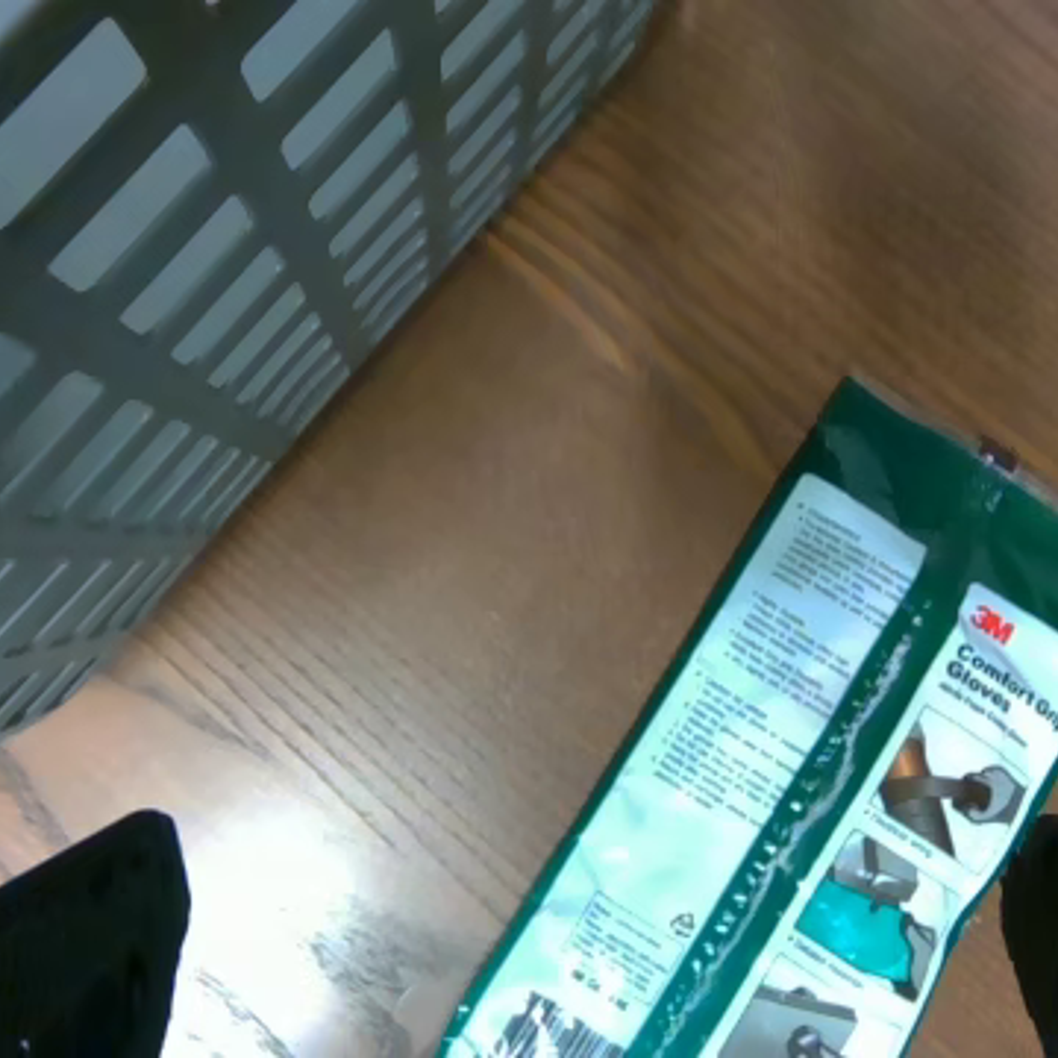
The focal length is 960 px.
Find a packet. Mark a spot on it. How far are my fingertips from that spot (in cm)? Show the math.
Where the fingertips would meet: at (579, 869), depth ~ 9.5 cm
Packet: at (891, 674), depth ~ 32.7 cm
Ahead = object depth - fingertip depth = 32.7 - 9.5 = 23.2 cm
Right of the fingertips ~ 10.5 cm
Down from the fingertips ~ 1.5 cm
Total distance = sqrt(ahead**2 + right**2 + down**2) = sqrt(23.2**2 + 10.5**2 + 1.5**2) = 25.5 cm
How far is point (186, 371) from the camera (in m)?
0.180
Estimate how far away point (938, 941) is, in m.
0.319
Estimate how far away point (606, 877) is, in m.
0.317
